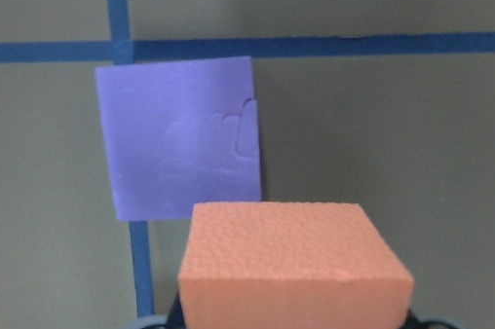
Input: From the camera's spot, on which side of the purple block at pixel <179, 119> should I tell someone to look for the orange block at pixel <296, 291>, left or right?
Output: right
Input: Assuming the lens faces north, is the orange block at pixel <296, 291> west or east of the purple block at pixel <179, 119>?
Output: east
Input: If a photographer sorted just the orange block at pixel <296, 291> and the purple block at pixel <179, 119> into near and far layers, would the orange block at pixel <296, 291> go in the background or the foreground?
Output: the foreground
